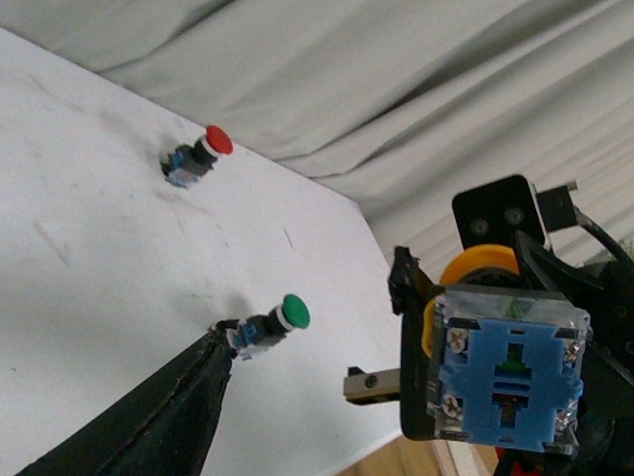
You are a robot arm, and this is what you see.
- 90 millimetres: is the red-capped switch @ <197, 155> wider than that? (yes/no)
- No
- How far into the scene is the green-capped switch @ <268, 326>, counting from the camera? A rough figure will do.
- Approximately 19 inches
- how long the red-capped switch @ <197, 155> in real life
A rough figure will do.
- Approximately 3 inches
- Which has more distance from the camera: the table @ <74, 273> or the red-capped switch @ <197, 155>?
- The red-capped switch
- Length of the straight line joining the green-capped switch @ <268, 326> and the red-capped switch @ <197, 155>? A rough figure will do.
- Approximately 8 inches
